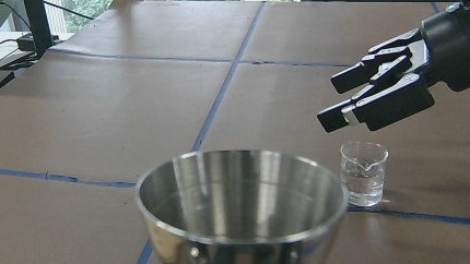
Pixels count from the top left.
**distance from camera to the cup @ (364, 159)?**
about 58.8 cm

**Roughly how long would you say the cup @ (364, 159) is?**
about 7.2 cm

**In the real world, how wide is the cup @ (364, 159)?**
about 4.6 cm

